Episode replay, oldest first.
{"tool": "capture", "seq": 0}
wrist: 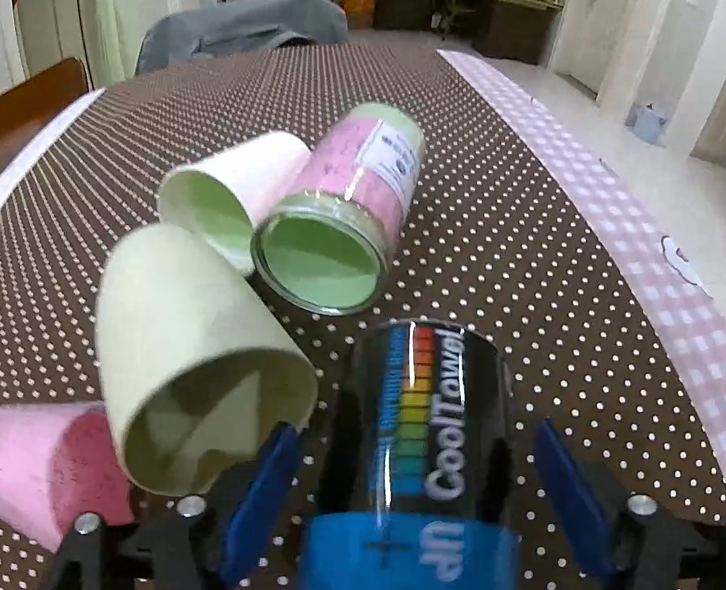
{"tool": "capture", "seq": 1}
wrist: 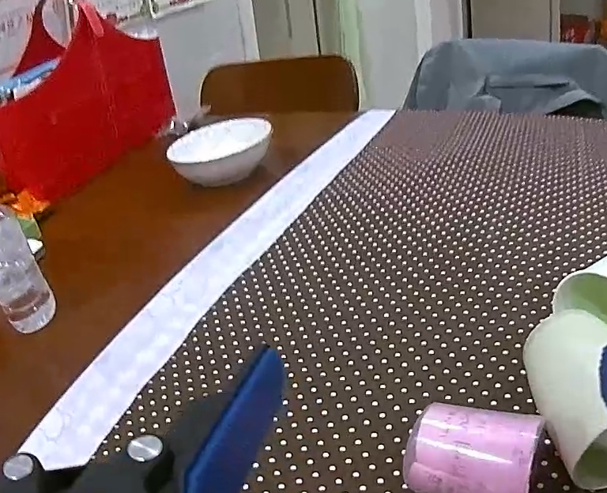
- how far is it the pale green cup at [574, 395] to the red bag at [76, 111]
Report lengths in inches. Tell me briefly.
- ~35.4 inches
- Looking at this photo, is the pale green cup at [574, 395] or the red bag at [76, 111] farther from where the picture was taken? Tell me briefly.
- the red bag
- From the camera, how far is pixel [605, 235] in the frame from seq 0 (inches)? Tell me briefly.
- About 9.8 inches from the camera.
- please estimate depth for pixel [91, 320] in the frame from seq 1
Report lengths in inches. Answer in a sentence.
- It's about 19.6 inches away.
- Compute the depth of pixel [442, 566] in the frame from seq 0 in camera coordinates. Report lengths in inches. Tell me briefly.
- 2.5 inches, roughly.
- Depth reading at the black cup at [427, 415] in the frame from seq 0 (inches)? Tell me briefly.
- Somewhere near 3.6 inches.
